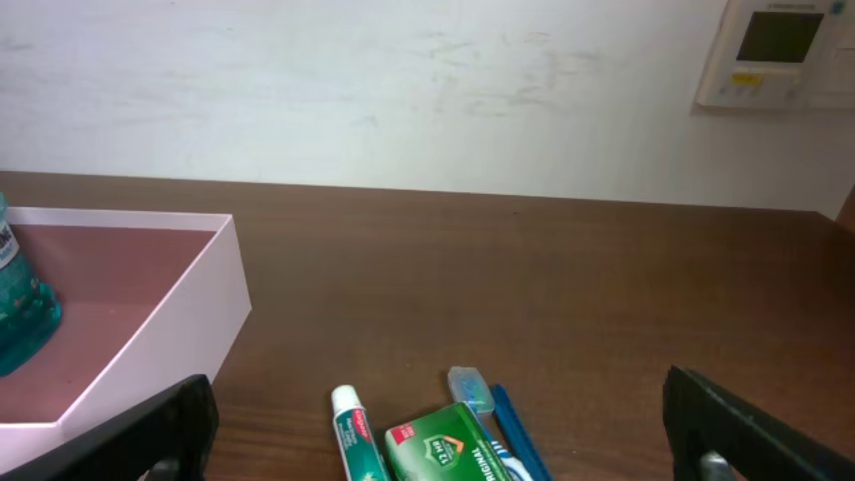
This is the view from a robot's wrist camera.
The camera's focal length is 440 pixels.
find the forward offset of the green packet near (437, 446) from the fingertips along the gripper's pointing direction
a) 2.1 in
b) 3.9 in
=> b
how much to nudge the hand left or right for the green packet near (437, 446)
=> right 0.3 in
how far up or down should you move the gripper, in its own frame, to line up on the green packet near (437, 446)?
a) down 5.3 in
b) up 5.3 in
=> a
